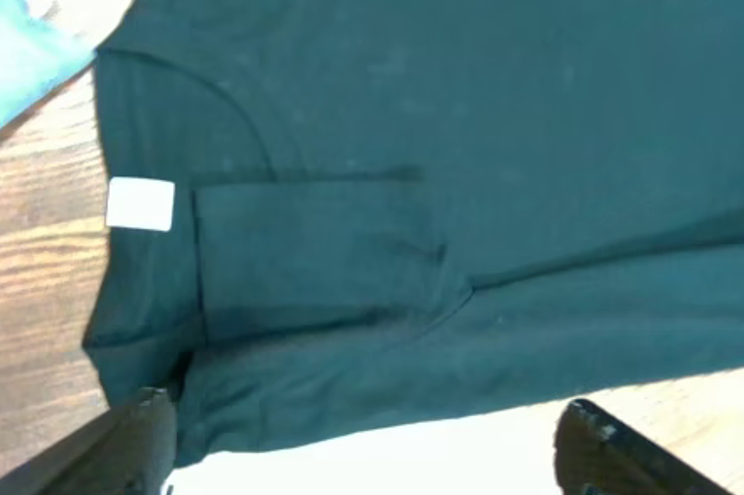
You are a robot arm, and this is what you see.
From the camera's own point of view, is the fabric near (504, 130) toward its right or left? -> right
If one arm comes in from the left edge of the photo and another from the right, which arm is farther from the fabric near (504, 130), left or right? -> left
